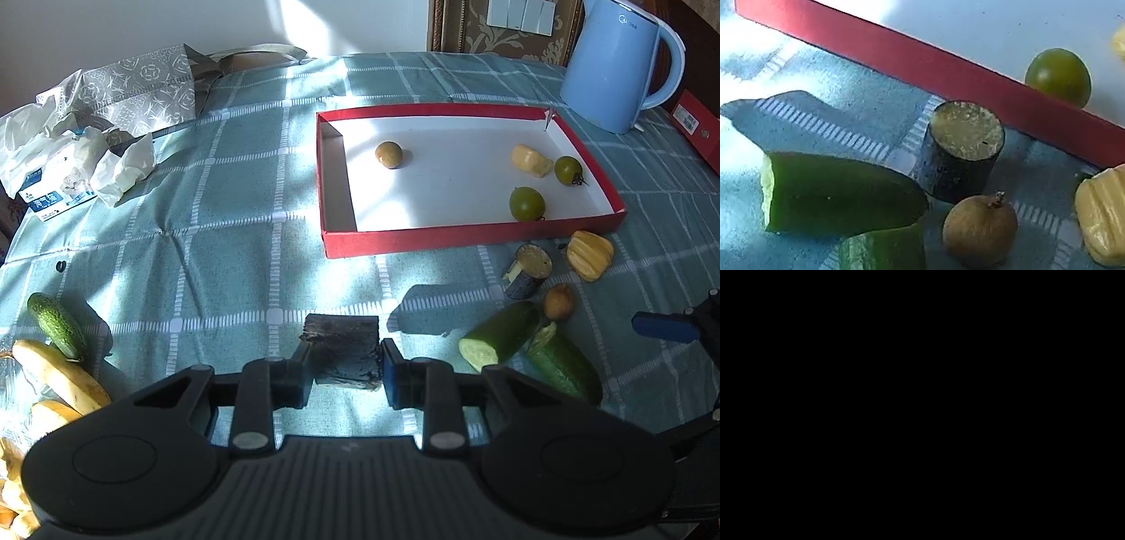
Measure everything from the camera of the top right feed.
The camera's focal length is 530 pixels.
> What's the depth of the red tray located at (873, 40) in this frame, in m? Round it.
approx. 0.27 m
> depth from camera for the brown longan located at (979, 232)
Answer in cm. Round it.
approx. 21 cm
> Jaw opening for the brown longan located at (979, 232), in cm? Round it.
approx. 3 cm
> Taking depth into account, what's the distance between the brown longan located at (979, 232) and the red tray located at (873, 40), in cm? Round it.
approx. 12 cm
